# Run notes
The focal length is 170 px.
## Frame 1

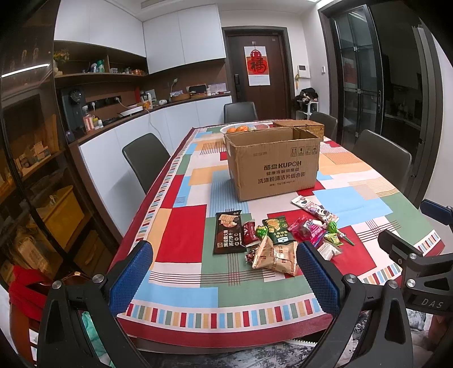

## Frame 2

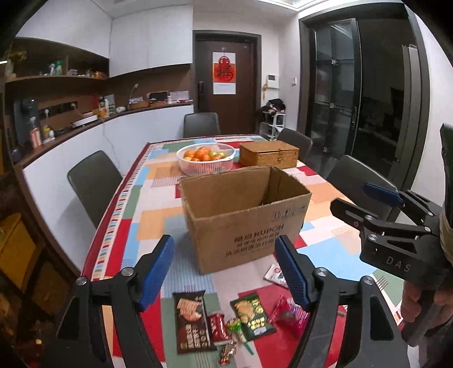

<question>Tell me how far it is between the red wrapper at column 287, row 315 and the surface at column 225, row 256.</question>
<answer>16.2 centimetres</answer>
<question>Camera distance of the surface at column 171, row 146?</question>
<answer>111.4 centimetres</answer>
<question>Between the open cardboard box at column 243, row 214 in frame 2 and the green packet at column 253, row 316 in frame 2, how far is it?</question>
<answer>18.2 centimetres</answer>
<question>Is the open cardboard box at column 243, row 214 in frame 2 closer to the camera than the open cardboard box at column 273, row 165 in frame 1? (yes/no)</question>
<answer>Yes</answer>
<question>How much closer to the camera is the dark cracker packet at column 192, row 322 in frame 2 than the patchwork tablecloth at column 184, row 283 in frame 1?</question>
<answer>5.0 centimetres</answer>
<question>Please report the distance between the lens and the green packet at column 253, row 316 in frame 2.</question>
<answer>24.2 centimetres</answer>
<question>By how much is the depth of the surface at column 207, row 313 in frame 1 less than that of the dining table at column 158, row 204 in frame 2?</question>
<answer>31.5 centimetres</answer>
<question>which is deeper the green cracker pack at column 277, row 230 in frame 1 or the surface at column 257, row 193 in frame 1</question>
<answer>The surface at column 257, row 193 in frame 1</answer>
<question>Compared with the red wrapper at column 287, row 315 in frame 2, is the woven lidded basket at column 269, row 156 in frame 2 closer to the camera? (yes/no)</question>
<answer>No</answer>
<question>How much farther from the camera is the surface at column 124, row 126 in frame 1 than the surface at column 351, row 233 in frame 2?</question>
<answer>74.9 centimetres</answer>
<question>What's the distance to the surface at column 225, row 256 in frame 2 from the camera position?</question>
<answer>31.7 centimetres</answer>
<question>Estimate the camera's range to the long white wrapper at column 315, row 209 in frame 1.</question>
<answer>38.1 centimetres</answer>
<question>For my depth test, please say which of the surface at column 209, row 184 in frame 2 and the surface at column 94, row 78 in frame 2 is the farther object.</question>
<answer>The surface at column 94, row 78 in frame 2</answer>
